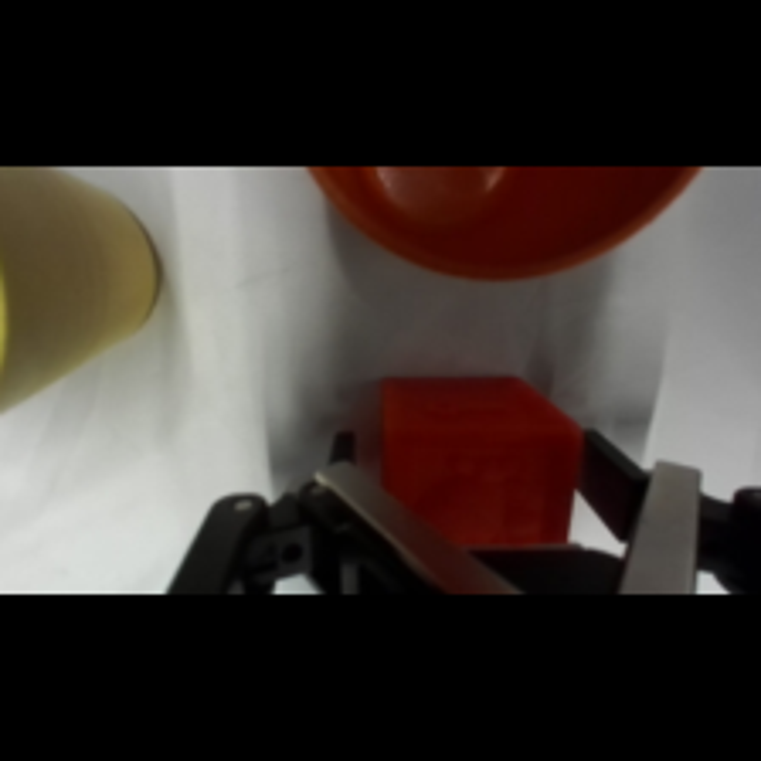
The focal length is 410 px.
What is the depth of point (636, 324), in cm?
15.7
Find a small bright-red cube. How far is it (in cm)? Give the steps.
Location: (484, 463)
Opposite edges: (385, 463), (579, 463)
Span in pixels = 579 - 385 = 194 px
Real span ~ 5.7 cm
Depth = focal length * real span / span in pixels = 410 * 5.7 / 194 = 12.0 cm
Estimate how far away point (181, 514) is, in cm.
17.4
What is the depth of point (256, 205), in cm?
14.2
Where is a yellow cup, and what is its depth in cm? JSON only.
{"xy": [76, 270], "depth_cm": 9.8}
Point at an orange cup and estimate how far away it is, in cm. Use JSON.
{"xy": [480, 222], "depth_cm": 13.8}
